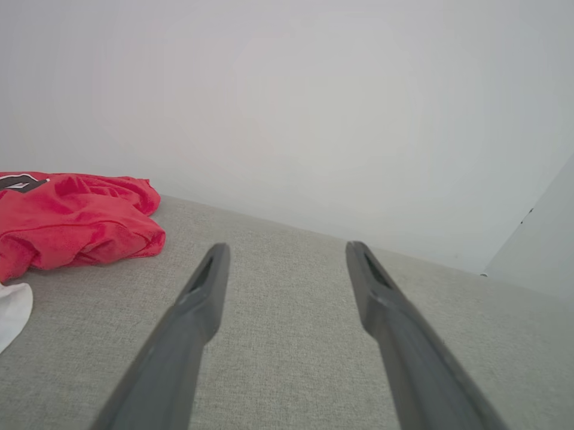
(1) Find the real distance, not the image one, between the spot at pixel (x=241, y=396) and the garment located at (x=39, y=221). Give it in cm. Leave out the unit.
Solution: 20.8
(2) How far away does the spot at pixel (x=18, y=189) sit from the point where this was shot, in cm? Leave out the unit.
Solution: 29.0
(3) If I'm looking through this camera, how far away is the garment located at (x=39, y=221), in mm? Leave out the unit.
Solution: 230
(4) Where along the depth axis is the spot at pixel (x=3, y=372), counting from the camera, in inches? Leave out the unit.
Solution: 7.2
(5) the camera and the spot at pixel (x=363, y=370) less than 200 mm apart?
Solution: No.
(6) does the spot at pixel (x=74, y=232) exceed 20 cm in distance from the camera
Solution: Yes.
